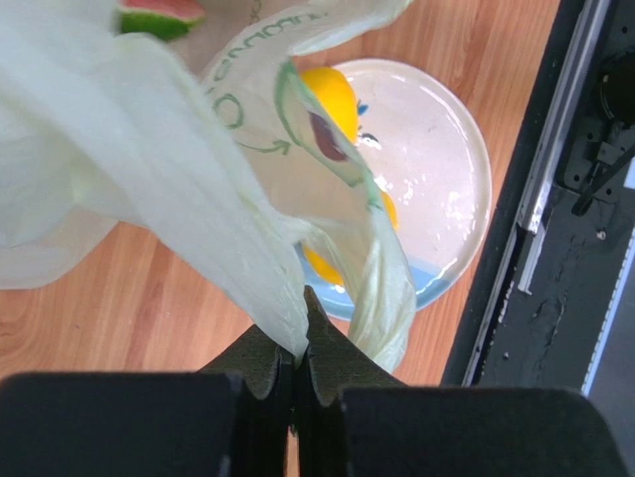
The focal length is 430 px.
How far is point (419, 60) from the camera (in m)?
0.354
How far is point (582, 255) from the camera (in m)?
0.410
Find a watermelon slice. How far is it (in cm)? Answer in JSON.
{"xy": [172, 22], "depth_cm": 30.4}
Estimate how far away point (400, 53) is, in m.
0.350
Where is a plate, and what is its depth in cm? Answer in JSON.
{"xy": [419, 138], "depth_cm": 35.4}
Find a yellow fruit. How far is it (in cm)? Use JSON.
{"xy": [325, 80], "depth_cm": 28.1}
